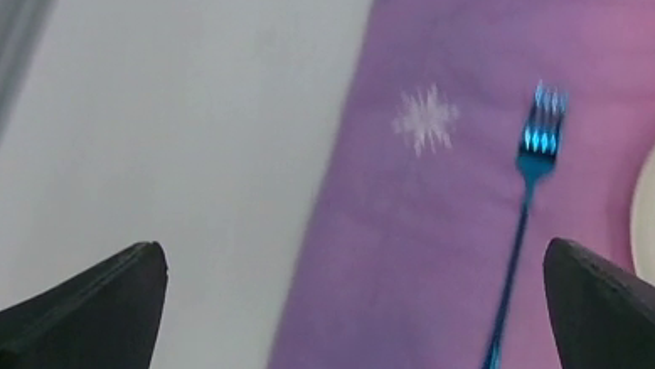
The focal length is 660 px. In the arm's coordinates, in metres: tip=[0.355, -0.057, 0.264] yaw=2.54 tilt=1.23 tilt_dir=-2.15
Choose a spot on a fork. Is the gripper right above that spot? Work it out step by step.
Fork: pixel (539, 140)
Going straight down, the gripper lands at: (385, 356)
Gap right in the picture ~ 0.098 m
Gap up in the picture ~ 0.127 m
Picture right, in the arm's axes = (cos(yaw), sin(yaw)) = (cos(2.54), sin(2.54)) = (-0.824, 0.566)
Picture up, in the arm's axes = (-sin(yaw), cos(yaw)) = (-0.566, -0.824)
Move = gap right * picture right + gap up * picture up = 0.098 * (-0.824, 0.566) + 0.127 * (-0.566, -0.824) = (-0.153, -0.049) m
Goal = tip + move = (0.355, -0.057) + (-0.153, -0.049) = (0.202, -0.106) m
Length of the move = sqrt((-0.153)**2 + (-0.049)**2) = 0.161 m
Lined up (within 0.02 m)? 0.161 >= 0.02, so no
